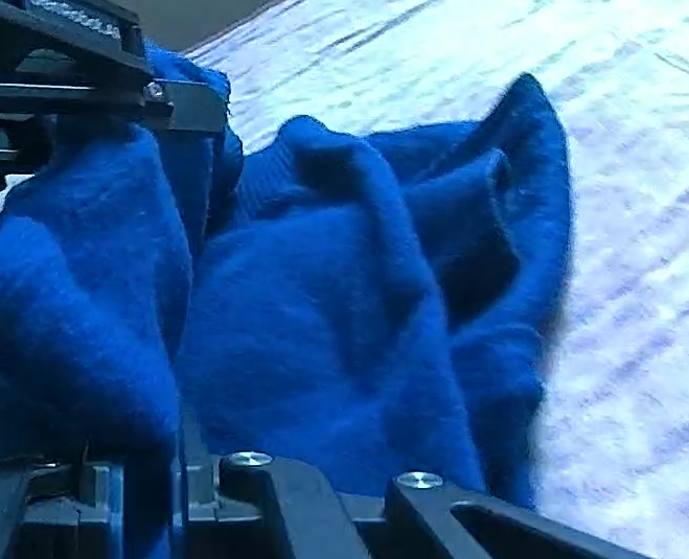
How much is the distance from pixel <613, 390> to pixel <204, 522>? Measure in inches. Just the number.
3.9
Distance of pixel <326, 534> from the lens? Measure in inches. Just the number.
3.1
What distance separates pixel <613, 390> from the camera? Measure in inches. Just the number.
6.2
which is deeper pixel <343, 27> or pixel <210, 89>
pixel <343, 27>
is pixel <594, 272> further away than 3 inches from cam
Yes
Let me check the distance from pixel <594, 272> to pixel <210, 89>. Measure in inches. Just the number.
4.9
